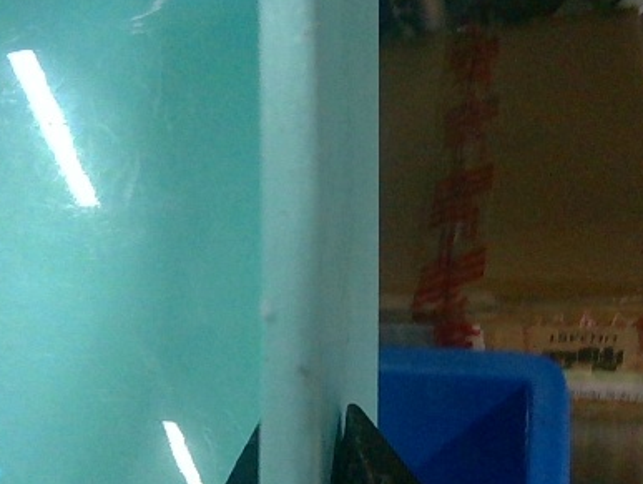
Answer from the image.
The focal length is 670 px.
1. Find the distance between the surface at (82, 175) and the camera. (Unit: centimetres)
15.6
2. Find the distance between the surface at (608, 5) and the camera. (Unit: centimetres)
84.9
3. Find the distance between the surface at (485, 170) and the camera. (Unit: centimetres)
71.4
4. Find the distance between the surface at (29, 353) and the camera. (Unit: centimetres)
15.8
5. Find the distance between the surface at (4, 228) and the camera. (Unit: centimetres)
16.1
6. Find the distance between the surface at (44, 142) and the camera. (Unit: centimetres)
15.8
